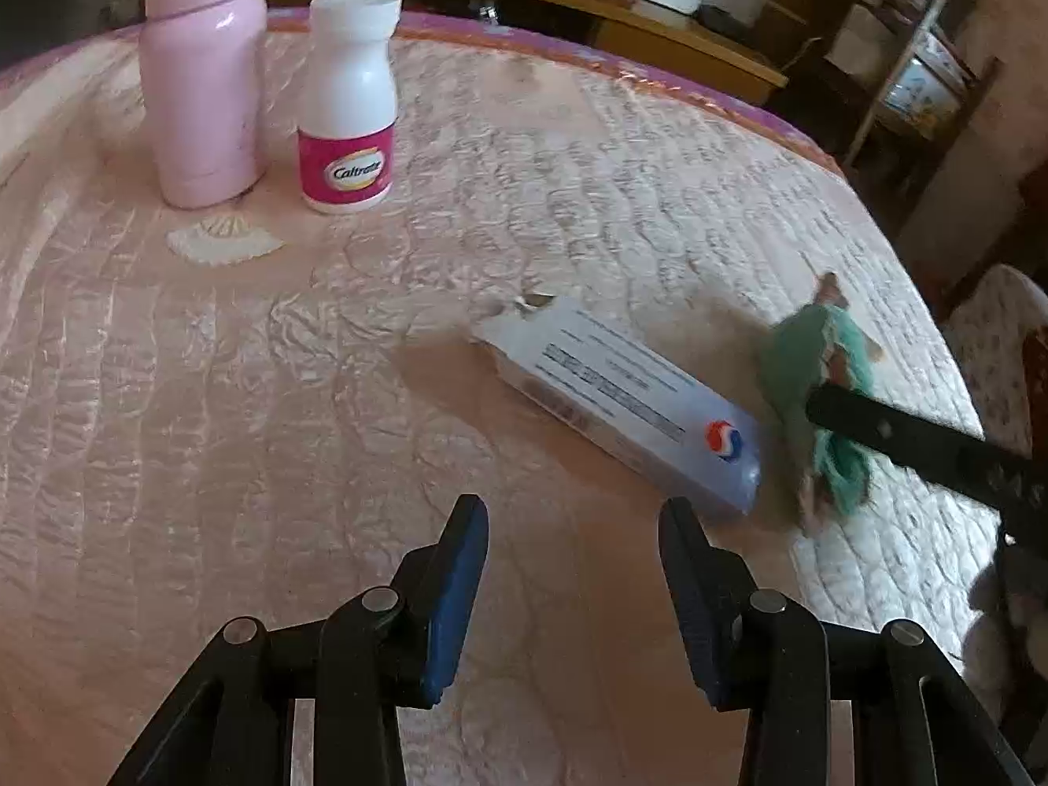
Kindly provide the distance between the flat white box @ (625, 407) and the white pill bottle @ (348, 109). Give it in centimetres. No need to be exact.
17 centimetres.
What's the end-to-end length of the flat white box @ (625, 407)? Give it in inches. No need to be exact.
5 inches.
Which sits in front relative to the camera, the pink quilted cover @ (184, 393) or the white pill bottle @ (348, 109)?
The pink quilted cover.
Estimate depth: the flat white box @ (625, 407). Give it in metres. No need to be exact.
0.18 metres.
